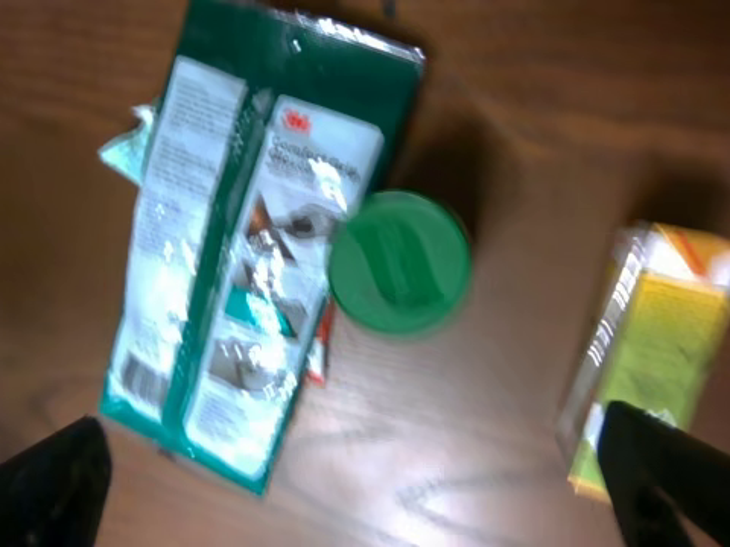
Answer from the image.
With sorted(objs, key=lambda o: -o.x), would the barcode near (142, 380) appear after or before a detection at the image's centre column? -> after
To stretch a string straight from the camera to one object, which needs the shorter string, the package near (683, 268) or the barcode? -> the package
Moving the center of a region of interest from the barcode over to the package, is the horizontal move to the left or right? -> right
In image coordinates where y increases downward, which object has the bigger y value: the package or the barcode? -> the barcode
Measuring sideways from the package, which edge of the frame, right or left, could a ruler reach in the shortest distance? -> right
